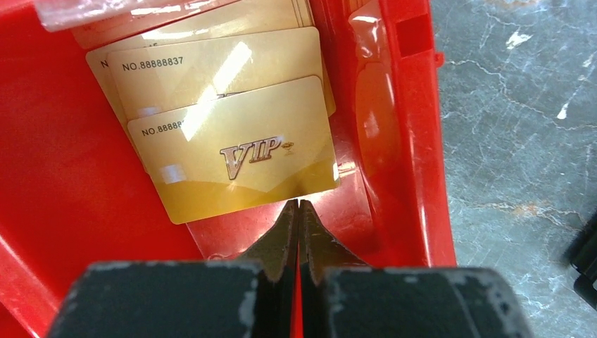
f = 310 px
Need to know how long the orange-yellow credit card at (237, 151) is before moving on. Use centimetres. -> ~8.4 centimetres.
What does the orange-yellow credit card at (237, 151) measure across? Use centimetres. -> ~5.2 centimetres.
How far from the camera would you say the orange-yellow credit card at (237, 151) is? Use centimetres. -> ~13.7 centimetres.
